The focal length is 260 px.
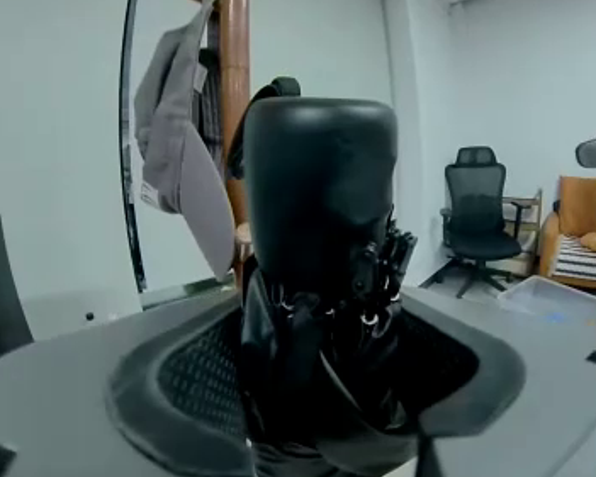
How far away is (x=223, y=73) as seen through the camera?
21.7cm

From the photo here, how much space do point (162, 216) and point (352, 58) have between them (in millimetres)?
1349

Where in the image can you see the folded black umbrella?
[320, 189]

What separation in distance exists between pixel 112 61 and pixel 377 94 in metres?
1.483

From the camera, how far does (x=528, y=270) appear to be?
1.591m

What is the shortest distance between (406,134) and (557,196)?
1435 mm

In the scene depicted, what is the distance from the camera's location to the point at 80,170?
729mm

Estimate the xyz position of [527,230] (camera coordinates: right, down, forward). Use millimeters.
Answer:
(1792, 48, 1619)

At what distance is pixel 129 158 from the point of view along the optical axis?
821 millimetres

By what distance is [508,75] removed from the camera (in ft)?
4.716

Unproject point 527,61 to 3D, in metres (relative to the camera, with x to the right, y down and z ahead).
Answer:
(1.905, -1.316, 1.278)

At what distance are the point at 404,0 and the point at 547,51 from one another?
1.309 meters

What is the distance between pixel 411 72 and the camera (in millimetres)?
1360

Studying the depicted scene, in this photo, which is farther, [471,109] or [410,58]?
[471,109]

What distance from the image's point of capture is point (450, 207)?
191.1 centimetres

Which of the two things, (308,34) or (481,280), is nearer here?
(308,34)

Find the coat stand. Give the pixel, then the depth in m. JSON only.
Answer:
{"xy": [235, 19], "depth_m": 0.200}

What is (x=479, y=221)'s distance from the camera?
67.25 inches

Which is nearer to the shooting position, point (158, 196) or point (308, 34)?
point (158, 196)
